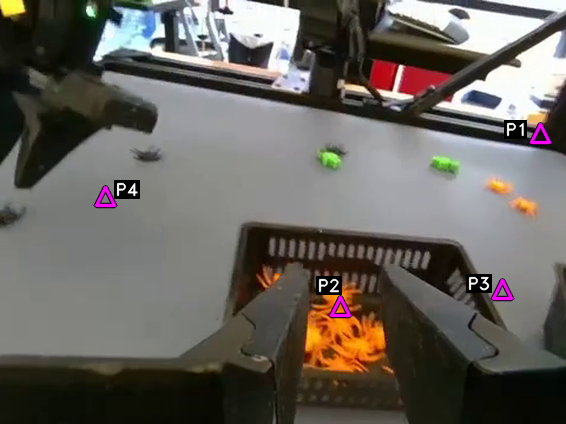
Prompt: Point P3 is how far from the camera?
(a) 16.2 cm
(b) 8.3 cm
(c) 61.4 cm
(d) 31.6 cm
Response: (d) 31.6 cm

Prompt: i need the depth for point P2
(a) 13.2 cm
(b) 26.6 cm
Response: (b) 26.6 cm

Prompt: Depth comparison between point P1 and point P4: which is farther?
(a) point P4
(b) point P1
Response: (b) point P1

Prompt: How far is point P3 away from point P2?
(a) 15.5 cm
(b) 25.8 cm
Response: (a) 15.5 cm

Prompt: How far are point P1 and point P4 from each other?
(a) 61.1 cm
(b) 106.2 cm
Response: (a) 61.1 cm

